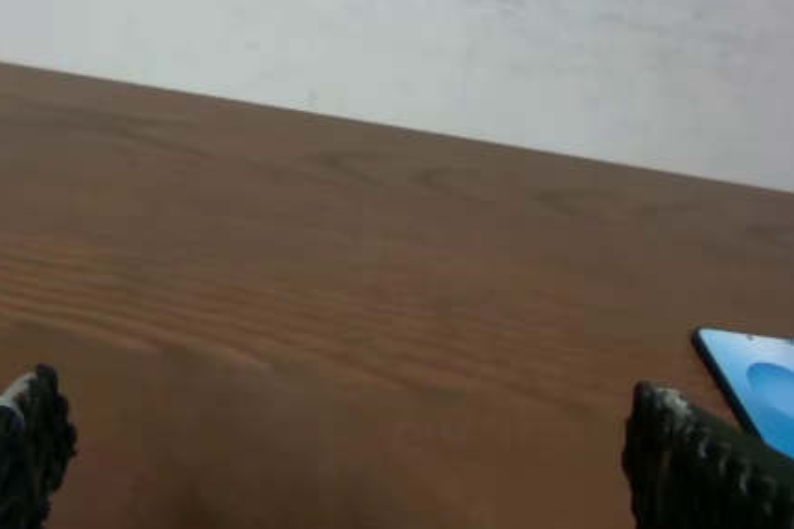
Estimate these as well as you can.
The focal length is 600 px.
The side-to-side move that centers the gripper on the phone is 10 inches right.
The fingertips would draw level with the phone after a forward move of 7 inches.
